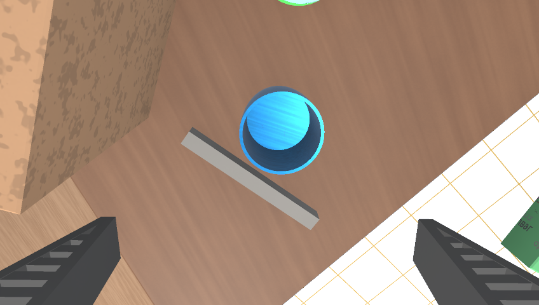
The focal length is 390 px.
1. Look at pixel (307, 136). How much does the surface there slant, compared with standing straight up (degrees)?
5 degrees
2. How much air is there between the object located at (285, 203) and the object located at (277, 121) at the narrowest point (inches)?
0.5 in
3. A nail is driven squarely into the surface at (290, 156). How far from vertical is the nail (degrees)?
87 degrees
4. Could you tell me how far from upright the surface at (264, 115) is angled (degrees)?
90 degrees
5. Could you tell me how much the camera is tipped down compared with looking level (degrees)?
73 degrees
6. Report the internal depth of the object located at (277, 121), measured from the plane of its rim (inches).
1.2 in
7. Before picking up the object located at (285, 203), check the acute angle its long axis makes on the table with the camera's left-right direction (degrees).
36 degrees
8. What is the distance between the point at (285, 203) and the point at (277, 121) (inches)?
1.8 in
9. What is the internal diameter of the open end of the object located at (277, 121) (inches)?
1.4 in
